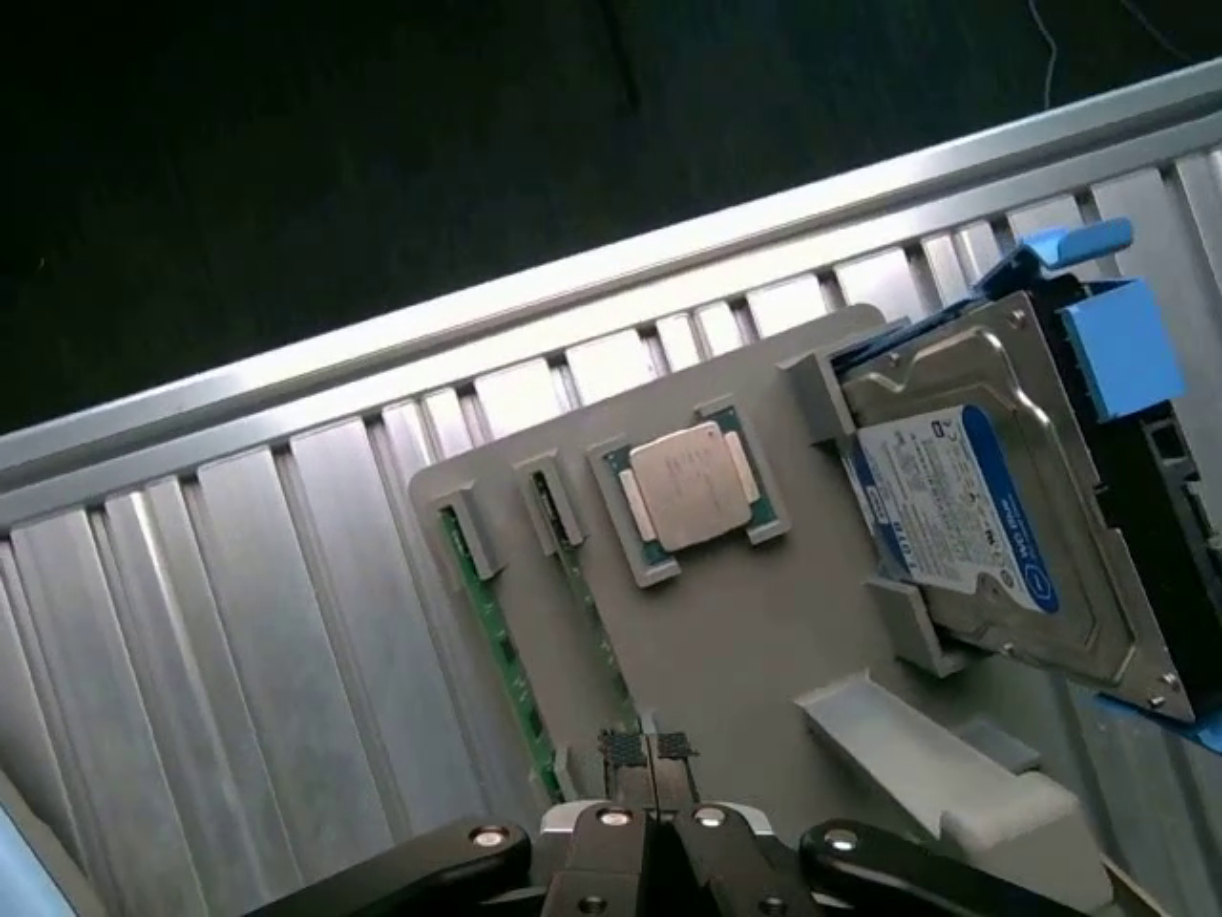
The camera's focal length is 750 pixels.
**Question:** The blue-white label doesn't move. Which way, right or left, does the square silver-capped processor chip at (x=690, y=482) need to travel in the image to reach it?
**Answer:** right

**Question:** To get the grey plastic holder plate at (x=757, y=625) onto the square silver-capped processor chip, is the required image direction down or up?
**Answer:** up

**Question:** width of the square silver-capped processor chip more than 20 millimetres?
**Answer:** yes

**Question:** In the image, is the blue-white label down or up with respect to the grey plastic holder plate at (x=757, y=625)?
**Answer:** up

